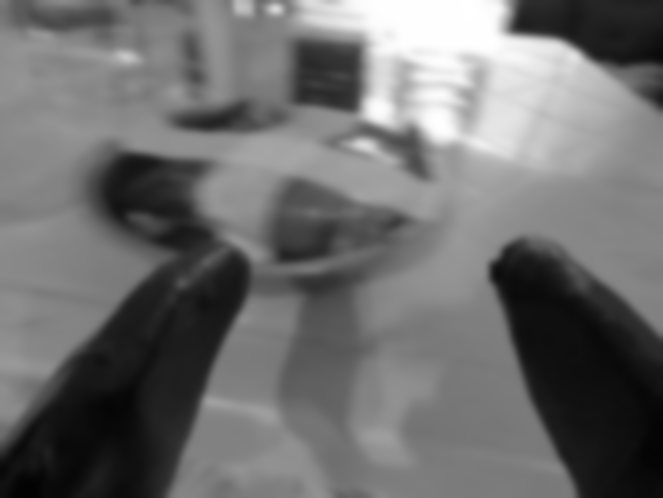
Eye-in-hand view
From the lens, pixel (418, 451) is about 13.4cm away.
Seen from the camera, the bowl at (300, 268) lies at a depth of 16.5cm.
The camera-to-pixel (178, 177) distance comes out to 18.6cm.
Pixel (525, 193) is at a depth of 27.3cm.
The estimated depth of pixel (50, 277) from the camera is 17.5cm.
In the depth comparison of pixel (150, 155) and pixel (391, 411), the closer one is pixel (391, 411).
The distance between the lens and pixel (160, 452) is 6.6cm.
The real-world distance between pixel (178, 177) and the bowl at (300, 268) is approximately 7.1cm.
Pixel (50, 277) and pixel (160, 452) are 14.2cm apart.
